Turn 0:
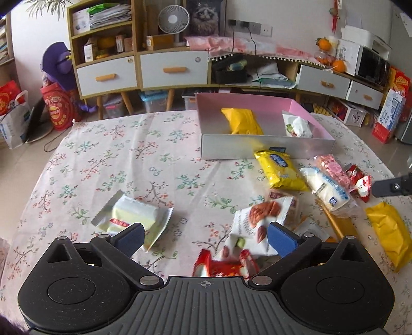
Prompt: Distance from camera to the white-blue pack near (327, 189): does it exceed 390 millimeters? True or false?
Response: False

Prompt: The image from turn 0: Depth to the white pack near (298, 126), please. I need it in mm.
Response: Depth: 316 millimeters.

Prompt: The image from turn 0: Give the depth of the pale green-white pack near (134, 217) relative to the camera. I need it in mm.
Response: Estimated at 210 millimeters.

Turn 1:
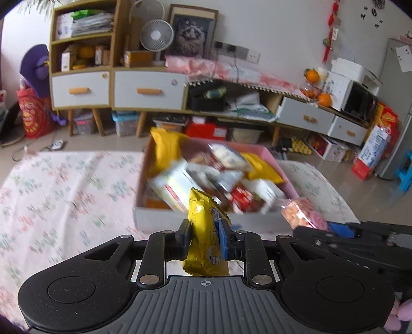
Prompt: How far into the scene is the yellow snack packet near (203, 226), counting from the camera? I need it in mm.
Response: About 120 millimeters from the camera.

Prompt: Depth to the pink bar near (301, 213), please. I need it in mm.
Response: The depth is 186 millimeters.

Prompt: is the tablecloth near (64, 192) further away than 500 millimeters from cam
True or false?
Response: False

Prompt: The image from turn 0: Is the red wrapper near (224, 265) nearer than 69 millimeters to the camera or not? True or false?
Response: False

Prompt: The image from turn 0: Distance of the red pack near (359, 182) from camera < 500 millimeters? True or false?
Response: True

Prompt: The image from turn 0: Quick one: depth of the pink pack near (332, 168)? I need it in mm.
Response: Approximately 265 millimeters.

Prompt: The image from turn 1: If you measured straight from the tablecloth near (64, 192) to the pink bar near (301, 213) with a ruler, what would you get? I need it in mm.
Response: Best guess: 349 millimeters.

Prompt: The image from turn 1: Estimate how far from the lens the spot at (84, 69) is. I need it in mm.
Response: 710 millimeters from the camera.

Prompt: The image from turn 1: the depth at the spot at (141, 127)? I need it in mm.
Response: The depth is 1017 millimeters.

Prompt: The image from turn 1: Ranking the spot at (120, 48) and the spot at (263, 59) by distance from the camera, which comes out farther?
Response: The spot at (263, 59) is further away.

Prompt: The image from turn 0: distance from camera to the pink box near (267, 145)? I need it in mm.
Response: Looks like 290 millimeters.

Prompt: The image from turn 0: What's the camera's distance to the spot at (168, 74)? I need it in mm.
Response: It's roughly 909 millimeters from the lens.

